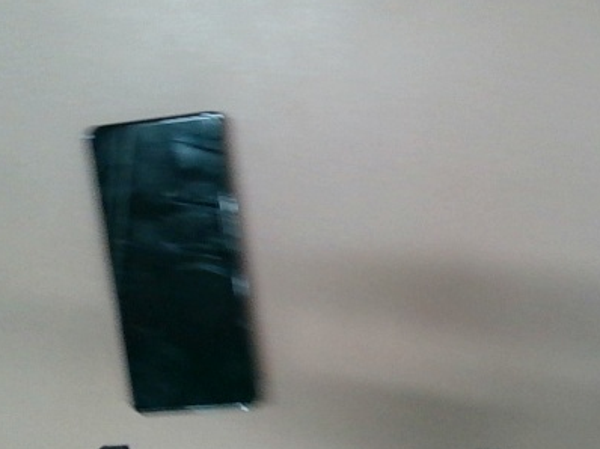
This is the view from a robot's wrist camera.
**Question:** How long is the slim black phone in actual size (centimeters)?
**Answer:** 15.7 cm

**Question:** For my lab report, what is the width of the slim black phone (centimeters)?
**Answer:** 7.2 cm

